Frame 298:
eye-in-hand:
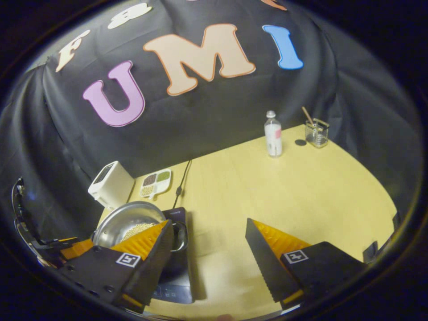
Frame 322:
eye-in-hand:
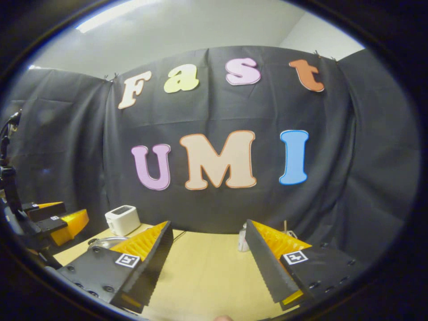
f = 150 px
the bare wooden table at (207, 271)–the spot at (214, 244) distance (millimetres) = 237
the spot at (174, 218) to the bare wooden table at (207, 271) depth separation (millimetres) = 365
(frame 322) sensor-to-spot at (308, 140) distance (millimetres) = 607
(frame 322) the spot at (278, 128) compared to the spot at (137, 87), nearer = spot at (278, 128)
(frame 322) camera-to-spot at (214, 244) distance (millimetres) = 662
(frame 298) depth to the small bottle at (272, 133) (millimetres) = 460
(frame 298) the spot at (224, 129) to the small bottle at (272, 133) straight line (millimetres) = 229
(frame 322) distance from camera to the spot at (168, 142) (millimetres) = 730
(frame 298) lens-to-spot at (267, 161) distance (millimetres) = 524
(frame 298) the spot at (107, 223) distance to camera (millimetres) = 298
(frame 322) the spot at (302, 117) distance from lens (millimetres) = 596
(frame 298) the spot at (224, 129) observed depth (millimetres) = 617
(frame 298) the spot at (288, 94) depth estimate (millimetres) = 528
